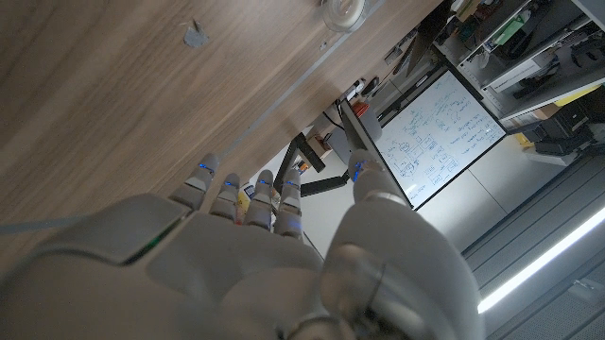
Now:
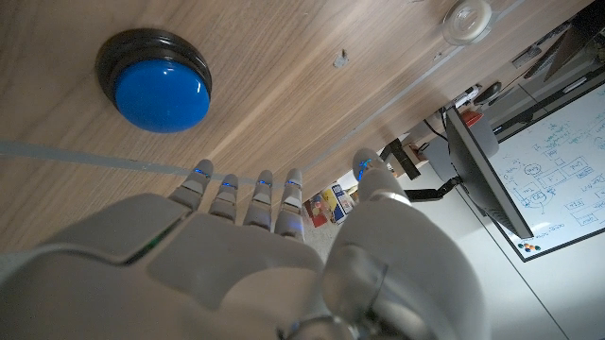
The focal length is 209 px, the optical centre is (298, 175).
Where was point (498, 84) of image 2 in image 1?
[377, 79]
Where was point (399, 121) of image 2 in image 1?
[300, 114]
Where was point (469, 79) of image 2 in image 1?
[355, 72]
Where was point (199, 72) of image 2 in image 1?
out of view
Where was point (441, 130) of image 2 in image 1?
[339, 121]
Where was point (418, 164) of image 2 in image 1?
[323, 155]
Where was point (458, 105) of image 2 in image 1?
[349, 97]
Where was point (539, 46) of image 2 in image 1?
[400, 47]
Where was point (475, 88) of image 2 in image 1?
[360, 81]
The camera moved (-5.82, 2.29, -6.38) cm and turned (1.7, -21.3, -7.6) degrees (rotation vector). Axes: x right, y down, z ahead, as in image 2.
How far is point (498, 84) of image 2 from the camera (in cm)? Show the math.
In image 1: (377, 79)
Lens distortion: small, but non-square pixels can throw off triangulation
Estimated depth ≈ 84.0 cm
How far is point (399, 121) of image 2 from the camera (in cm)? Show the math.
In image 1: (300, 114)
Lens distortion: small
Without the rotation = (300, 114) rotated by (-1.7, 21.3, 7.6) degrees = (390, 122)
Disparity in x = 390 - 399 = -9 px, too small to triangulate
Estimated depth ≈ 55.4 cm
